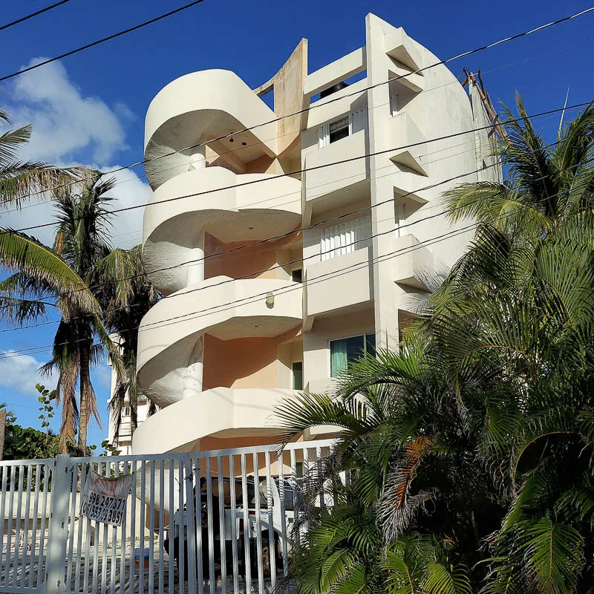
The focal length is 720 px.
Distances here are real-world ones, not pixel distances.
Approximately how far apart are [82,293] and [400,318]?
8.52 m

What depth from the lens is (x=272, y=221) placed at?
22.5 meters

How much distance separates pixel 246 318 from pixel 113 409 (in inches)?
665

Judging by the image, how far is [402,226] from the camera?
62.8ft

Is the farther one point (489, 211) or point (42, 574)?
point (489, 211)

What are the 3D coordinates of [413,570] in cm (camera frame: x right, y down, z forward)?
(96, 226, 592)

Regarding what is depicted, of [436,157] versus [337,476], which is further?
[436,157]

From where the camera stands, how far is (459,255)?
21.7m

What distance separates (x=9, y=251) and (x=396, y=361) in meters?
11.7

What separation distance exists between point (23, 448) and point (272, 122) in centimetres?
1860

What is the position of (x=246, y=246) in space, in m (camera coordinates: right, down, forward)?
(-1.60, -1.58, 22.56)

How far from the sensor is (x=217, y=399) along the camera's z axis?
2017cm

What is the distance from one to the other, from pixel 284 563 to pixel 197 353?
46.8ft

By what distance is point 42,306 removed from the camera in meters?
22.8

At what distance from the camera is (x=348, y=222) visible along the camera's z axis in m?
21.2

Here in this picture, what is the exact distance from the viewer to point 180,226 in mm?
21625

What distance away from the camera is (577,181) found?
15602 millimetres

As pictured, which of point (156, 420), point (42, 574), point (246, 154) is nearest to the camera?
point (42, 574)

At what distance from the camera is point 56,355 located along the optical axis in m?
24.2

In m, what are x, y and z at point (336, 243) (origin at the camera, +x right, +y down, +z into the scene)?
(1.18, -1.58, 21.38)

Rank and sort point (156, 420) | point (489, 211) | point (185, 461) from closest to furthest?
point (185, 461), point (489, 211), point (156, 420)

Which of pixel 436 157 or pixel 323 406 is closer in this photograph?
pixel 323 406

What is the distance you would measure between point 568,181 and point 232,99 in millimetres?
10713
